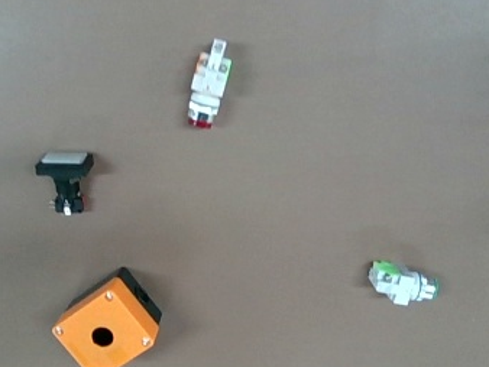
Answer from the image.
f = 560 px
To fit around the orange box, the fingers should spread 3.8 inches.
